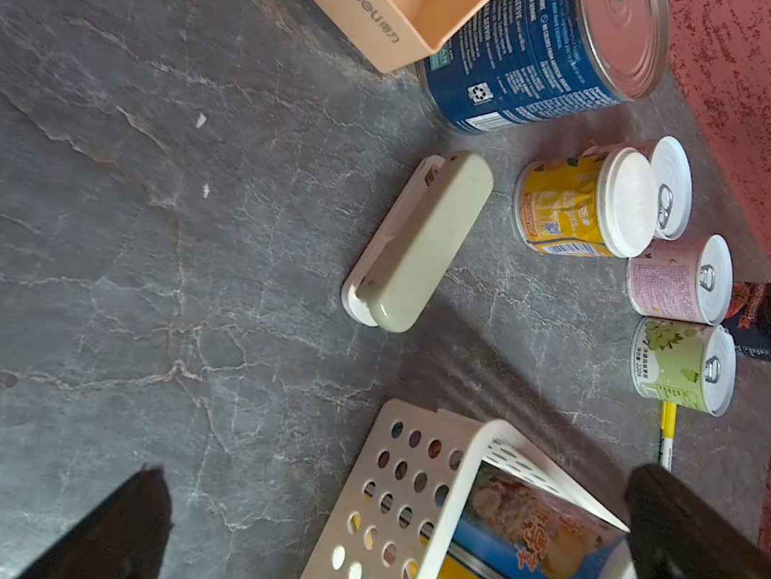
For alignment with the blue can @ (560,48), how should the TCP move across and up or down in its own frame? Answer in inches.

You'd move 3 inches right and 2 inches up.

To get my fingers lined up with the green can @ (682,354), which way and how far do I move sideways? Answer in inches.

10 inches right.

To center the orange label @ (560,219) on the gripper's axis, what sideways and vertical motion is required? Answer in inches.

Go 4 inches right and 2 inches down.

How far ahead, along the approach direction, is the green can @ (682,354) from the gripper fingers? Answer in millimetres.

262 millimetres.

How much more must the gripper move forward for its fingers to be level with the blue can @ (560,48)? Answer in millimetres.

The blue can @ (560,48): 169 millimetres.

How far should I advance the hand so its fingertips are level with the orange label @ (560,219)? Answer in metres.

It's 0.22 metres.

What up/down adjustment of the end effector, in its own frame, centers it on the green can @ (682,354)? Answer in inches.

Go 8 inches down.

